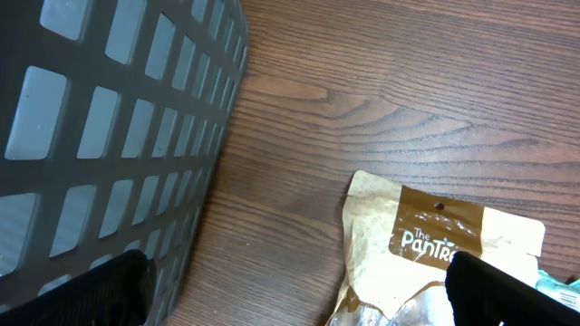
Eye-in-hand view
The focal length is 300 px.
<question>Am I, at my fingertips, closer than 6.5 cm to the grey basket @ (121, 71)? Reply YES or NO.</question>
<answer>NO</answer>
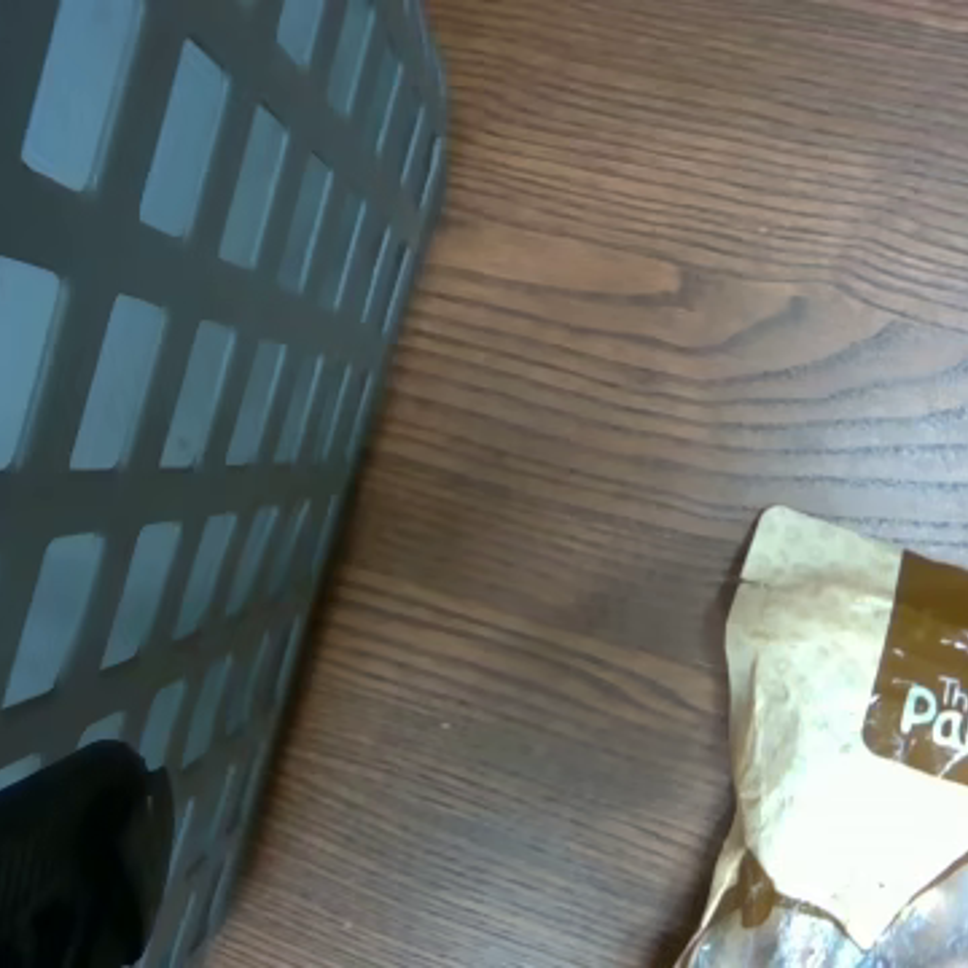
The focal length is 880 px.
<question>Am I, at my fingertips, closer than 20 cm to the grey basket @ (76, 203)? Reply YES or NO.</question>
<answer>YES</answer>
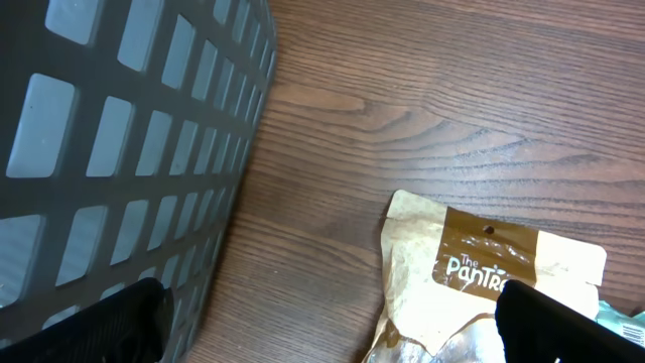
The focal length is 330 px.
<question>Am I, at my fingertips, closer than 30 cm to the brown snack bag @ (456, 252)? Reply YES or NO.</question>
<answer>YES</answer>
